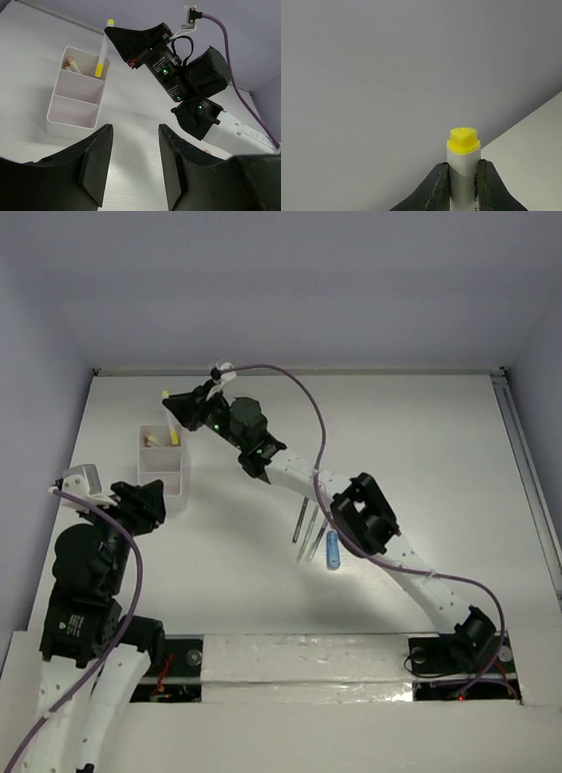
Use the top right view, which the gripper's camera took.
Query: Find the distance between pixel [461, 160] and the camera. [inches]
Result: Pixel [461, 160] is at a depth of 5.4in.
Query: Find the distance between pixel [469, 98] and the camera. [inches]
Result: Pixel [469, 98] is at a depth of 18.5in.
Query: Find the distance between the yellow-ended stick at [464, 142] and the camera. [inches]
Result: The yellow-ended stick at [464, 142] is at a depth of 5.4in.
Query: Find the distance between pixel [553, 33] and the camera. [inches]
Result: Pixel [553, 33] is at a depth of 18.7in.
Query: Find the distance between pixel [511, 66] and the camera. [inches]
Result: Pixel [511, 66] is at a depth of 18.6in.
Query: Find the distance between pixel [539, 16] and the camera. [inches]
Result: Pixel [539, 16] is at a depth of 18.2in.
